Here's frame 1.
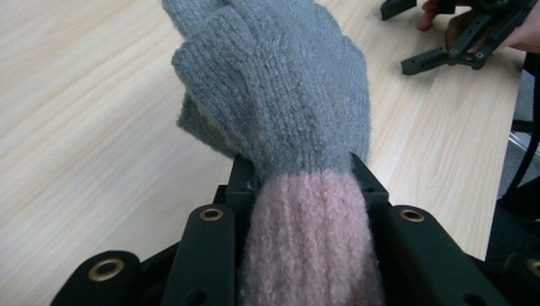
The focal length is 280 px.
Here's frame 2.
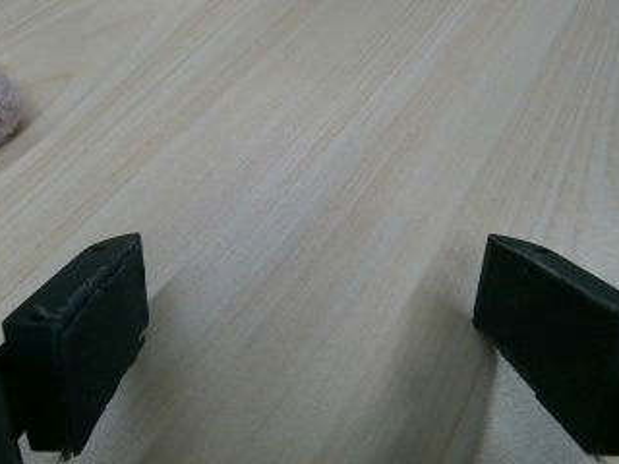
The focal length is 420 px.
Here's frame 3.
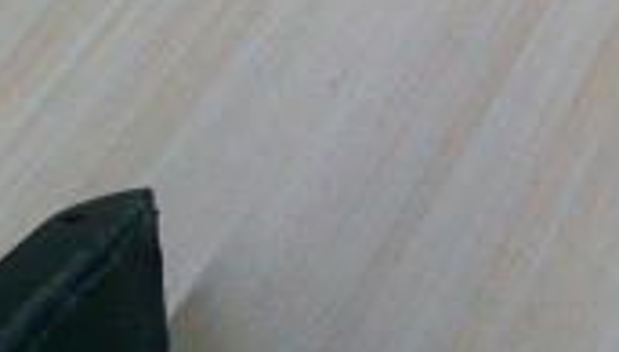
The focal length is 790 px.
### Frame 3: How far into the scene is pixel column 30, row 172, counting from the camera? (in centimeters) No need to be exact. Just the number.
12

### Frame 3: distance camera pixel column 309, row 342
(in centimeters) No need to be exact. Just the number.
10

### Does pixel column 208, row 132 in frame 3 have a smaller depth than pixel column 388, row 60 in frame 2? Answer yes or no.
Yes.

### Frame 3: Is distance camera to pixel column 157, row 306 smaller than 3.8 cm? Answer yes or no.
No.

